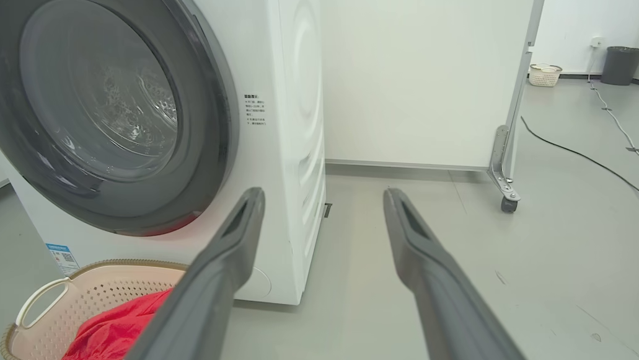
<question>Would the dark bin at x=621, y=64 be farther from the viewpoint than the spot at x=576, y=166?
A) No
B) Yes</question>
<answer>B</answer>
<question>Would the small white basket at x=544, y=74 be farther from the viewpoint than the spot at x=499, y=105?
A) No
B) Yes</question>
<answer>B</answer>
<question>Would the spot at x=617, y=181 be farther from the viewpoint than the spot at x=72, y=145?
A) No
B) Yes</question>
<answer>B</answer>
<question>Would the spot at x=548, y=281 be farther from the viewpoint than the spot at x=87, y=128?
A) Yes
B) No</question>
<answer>A</answer>
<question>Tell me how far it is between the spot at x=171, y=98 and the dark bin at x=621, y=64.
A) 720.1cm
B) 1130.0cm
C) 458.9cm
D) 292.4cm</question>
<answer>D</answer>
